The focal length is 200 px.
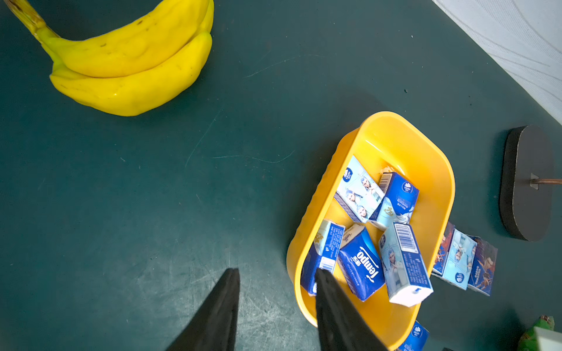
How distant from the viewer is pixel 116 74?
0.571 feet

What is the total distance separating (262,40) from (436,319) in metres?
0.470

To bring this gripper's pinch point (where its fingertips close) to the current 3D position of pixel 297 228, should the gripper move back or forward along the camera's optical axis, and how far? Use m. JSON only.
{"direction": "forward", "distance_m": 0.158}

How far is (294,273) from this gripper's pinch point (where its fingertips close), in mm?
113

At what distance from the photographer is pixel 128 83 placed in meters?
0.176

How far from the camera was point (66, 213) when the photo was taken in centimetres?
19.9

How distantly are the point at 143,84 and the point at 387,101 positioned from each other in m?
0.330

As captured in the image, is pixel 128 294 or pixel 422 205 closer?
pixel 128 294

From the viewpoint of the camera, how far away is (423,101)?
0.337m

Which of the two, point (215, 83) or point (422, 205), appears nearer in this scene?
point (215, 83)

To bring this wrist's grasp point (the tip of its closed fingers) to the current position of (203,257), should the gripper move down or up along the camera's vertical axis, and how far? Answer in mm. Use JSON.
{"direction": "down", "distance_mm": 44}

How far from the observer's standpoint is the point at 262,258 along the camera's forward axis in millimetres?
248

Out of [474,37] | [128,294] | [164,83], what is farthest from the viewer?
[474,37]

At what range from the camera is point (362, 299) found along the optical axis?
0.833 ft

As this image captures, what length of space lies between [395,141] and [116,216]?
356 mm

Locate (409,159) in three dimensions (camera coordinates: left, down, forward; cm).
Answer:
(-19.2, -1.6, 28.8)

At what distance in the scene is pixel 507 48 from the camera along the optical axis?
388 mm

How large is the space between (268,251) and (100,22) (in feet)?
1.029

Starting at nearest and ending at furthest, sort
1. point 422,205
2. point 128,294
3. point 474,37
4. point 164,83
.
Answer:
1. point 164,83
2. point 128,294
3. point 422,205
4. point 474,37

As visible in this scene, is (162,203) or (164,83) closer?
(164,83)

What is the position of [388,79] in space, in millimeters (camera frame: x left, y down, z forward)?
(-178, -139, 319)

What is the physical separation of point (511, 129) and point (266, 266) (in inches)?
21.55

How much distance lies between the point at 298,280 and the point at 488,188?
0.420 metres

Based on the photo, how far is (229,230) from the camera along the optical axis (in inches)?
9.43

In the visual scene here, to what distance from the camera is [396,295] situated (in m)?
0.227

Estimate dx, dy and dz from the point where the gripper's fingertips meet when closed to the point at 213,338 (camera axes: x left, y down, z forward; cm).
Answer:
(1.9, -0.4, -3.7)

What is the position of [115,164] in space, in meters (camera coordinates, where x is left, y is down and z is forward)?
(0.177, -0.007, 0.213)
